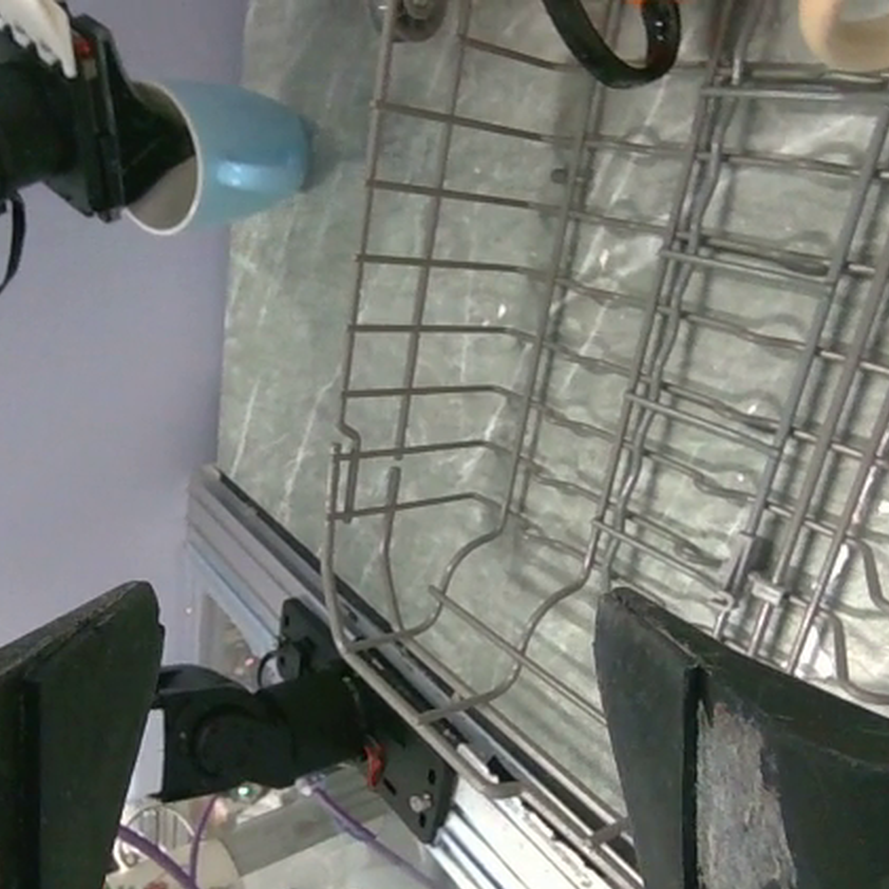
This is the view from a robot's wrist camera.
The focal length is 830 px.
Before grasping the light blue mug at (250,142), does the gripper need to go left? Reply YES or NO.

YES.

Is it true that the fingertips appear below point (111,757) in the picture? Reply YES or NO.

NO.

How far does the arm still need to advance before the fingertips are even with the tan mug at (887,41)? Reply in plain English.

In the pointing direction, the distance still to close between the jaws and the tan mug at (887,41) is 16.4 cm.

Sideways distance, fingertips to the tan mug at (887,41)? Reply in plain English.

In the left-right direction, the tan mug at (887,41) is displaced from the claw by 13.7 cm to the right.

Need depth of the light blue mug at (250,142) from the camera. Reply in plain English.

The camera depth at the light blue mug at (250,142) is 46.5 cm.

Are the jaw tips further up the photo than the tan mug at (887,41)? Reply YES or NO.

NO.

